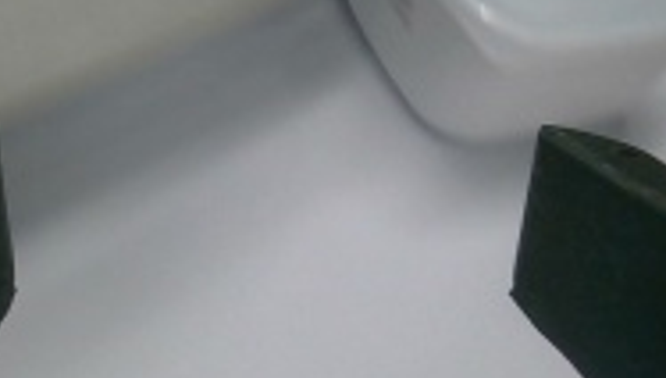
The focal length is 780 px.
Which is closer: the point at (614, 358), the point at (197, 205)?
Answer: the point at (614, 358)
how far the point at (80, 294) from the point at (240, 16)
Answer: roughly 142 mm
Does the point at (521, 30) lie beyond 100 mm of the camera?
Answer: yes
what's the real distance the point at (557, 219) to the point at (197, 205)
Answer: roughly 181 mm
Which is at less depth: the point at (272, 372) or the point at (240, 16)?
Answer: the point at (272, 372)
What's the spatial distance between the point at (521, 30) and the point at (614, 358)?
Answer: roughly 192 mm
The point at (557, 219) is how far from the camera?
Answer: roughly 106 mm
